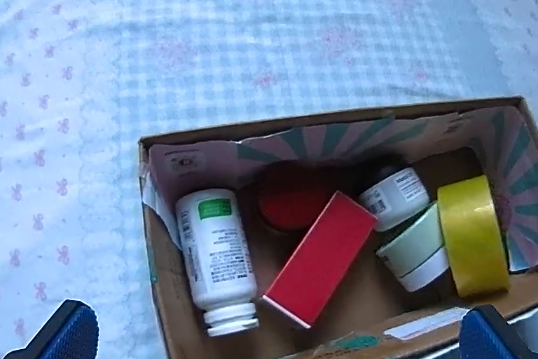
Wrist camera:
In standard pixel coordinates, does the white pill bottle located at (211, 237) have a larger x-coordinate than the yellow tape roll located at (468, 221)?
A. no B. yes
A
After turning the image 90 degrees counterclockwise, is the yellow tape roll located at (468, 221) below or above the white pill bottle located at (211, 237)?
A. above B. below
A
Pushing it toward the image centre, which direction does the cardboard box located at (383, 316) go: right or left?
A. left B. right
A
